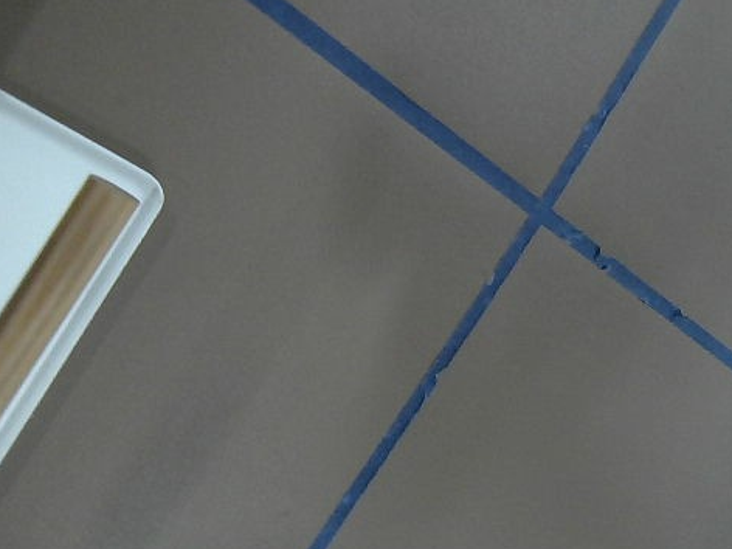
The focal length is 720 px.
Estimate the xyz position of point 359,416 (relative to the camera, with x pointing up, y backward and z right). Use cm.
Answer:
(-7.4, -37.6, -0.4)

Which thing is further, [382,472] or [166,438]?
[382,472]

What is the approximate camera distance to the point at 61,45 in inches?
11.22

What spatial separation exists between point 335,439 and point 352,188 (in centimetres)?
13.1

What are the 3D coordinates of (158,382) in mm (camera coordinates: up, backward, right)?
(-49, -334, -93)

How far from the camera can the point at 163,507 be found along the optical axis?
351 mm

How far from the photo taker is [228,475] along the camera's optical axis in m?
0.358

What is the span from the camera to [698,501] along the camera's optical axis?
494mm

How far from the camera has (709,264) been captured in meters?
0.436

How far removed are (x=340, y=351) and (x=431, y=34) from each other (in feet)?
0.517

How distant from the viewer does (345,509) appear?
1.274 ft

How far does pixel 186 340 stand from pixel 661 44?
0.947 feet

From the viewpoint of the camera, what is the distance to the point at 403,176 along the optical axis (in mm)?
349

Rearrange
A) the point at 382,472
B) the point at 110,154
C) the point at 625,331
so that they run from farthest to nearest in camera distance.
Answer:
1. the point at 625,331
2. the point at 382,472
3. the point at 110,154

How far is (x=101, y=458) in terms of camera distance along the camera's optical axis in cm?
33.4

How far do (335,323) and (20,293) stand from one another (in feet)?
0.562

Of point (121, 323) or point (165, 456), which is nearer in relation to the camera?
point (121, 323)

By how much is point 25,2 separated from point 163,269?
0.373ft

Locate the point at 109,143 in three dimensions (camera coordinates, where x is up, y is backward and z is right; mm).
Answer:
(53, -300, -103)

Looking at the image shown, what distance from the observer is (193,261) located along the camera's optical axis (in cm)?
32.4

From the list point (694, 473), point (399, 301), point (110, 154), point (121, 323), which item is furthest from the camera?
point (694, 473)

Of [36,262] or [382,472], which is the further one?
[382,472]

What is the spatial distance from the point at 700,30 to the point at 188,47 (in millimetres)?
272
